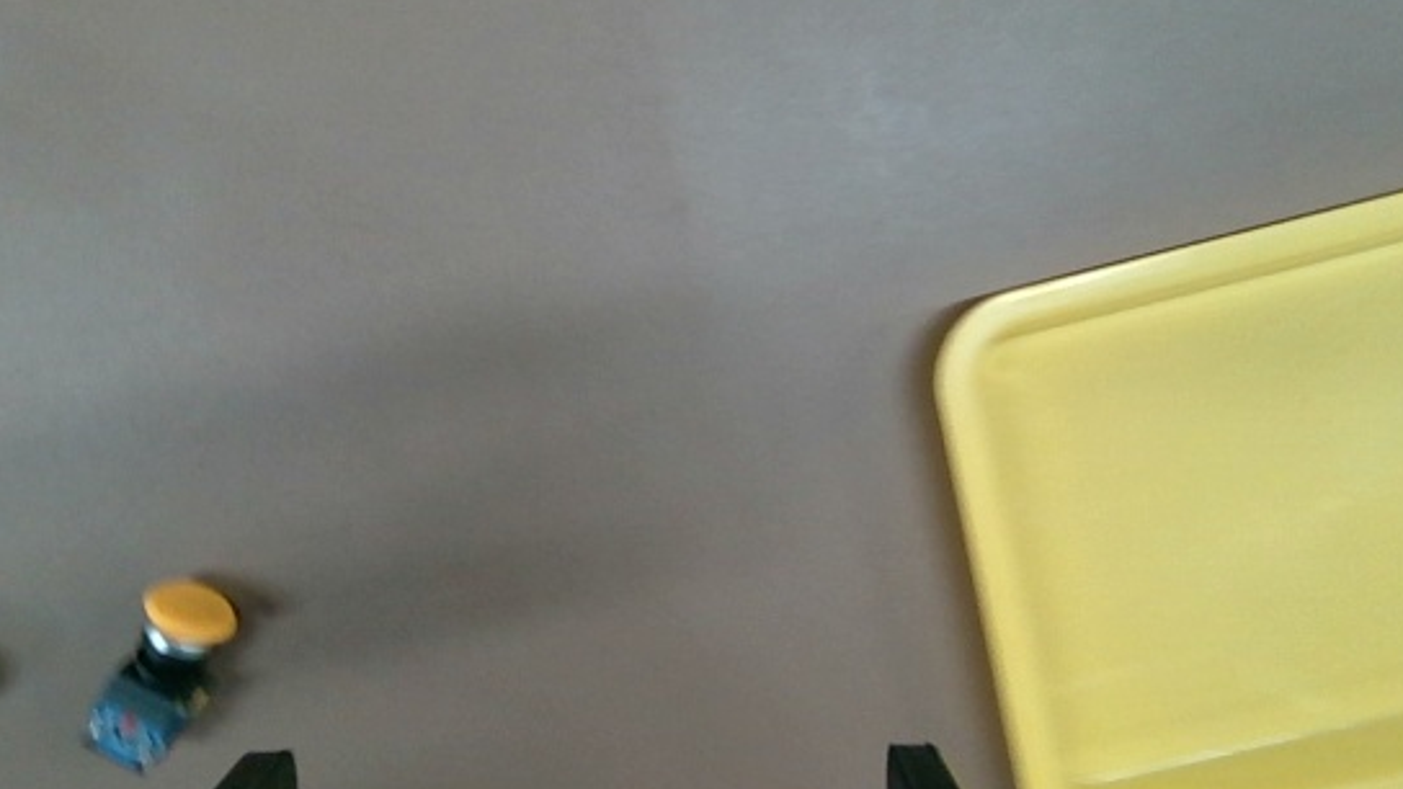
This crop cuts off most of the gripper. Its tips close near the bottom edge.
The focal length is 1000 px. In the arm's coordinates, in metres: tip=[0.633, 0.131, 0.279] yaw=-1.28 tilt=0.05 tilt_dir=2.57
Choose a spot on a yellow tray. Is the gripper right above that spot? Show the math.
Yellow tray: at (1213, 444)
Going straight down, the gripper lands at: (656, 441)
Offset right in the picture ~ 0.248 m
Offset up in the picture ~ -0.002 m
Picture right, in the arm's axes = (cos(yaw), sin(yaw)) = (cos(-1.28), sin(-1.28)) = (0.287, -0.958)
Picture up, in the arm's axes = (-sin(yaw), cos(yaw)) = (0.958, 0.287)
Move = offset right * picture right + offset up * picture up = 0.248 * (0.287, -0.958) + (-0.002) * (0.958, 0.287) = (0.069, -0.238) m
Goal = tip + move = (0.633, 0.131) + (0.069, -0.238) = (0.702, -0.107) m
Distance to move = sqrt(0.069**2 + (-0.238)**2) = 0.248 m
Lined up (within 0.02 m)? 0.248 >= 0.02, so no
